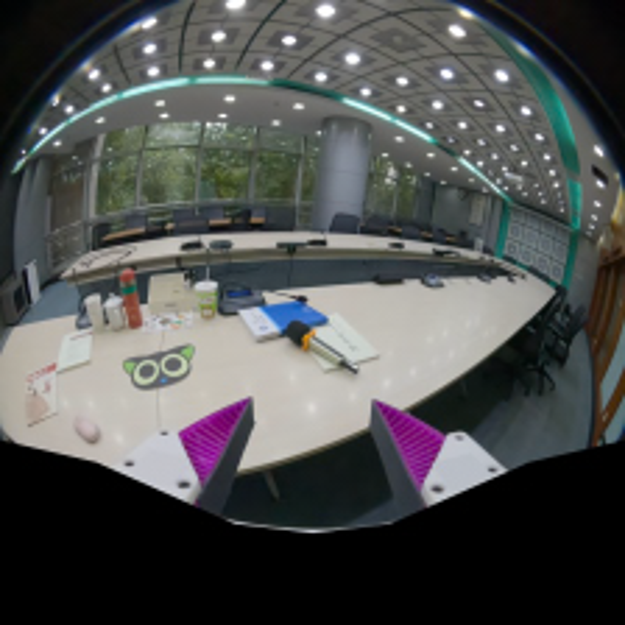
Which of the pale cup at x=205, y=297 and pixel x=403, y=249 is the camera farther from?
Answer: The farther one is pixel x=403, y=249.
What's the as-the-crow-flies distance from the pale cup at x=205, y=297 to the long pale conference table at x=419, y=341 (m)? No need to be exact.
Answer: The distance is about 0.84 m.
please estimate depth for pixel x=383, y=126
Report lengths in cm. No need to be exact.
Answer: Depth: 378 cm.
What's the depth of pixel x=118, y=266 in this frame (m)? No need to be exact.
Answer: I'd estimate 1.48 m.
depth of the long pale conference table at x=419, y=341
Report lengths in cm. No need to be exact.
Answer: It's 90 cm away.
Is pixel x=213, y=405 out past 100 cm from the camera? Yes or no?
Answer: no
